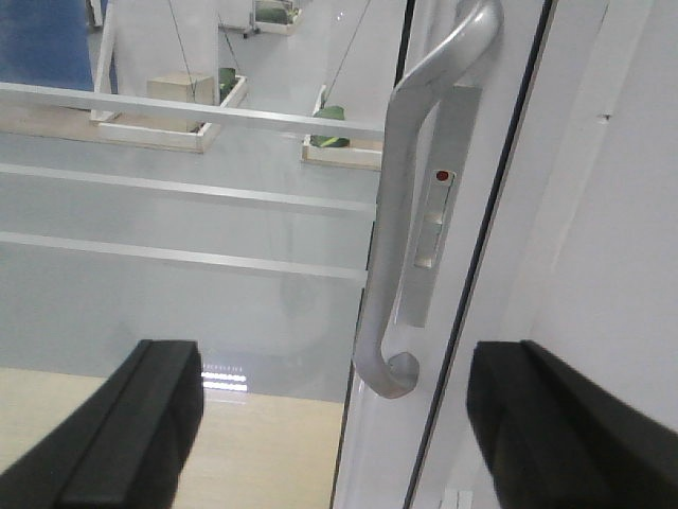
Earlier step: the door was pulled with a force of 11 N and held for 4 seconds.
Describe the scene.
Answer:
A curved grey handle is mounted on a pale upright panel, next to a plate with a small red dot. To the left are horizontal pale rails, with light wooden frames and green objects beyond them. Two dark gripper fingers reach in from the bottom of the view.
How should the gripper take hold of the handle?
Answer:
Close the fingers around the straight middle part of the bar and pull gently, keeping clear of the plate beside it.
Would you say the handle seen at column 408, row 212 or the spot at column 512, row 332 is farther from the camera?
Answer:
the spot at column 512, row 332
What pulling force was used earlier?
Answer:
The door was pulled with a force of 11 N.
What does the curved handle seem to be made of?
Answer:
It looks like smooth grey metal, though it could be painted plastic.
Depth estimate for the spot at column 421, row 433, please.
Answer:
~53.1 cm
